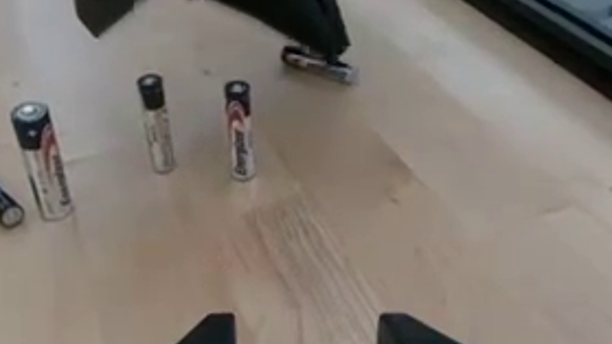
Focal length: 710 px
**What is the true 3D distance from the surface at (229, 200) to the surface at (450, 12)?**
0.209 metres.

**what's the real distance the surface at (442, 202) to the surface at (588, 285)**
0.063 metres.

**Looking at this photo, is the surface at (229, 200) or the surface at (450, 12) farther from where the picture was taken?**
The surface at (450, 12).

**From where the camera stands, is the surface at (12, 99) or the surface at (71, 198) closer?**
The surface at (71, 198).

